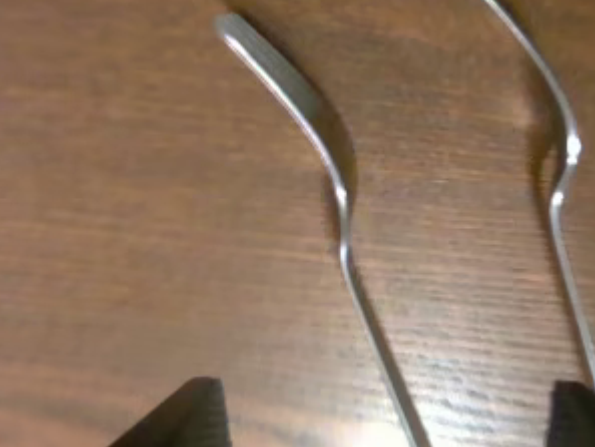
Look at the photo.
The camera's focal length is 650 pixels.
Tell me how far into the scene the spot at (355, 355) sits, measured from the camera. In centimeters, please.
21.4 cm
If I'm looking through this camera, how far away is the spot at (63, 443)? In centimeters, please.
21.8 cm
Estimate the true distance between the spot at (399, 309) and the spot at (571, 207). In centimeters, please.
6.5 cm
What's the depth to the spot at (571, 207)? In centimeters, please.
20.3 cm
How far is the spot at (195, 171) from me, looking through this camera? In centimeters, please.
19.6 cm
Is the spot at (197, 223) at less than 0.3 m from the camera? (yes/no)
yes
